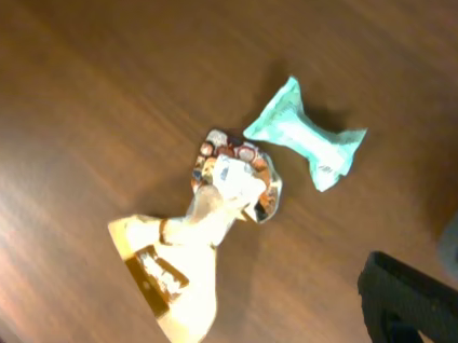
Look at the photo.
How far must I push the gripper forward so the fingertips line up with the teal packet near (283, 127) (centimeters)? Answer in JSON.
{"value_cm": 28.6}
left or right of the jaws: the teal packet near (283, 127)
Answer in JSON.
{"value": "right"}
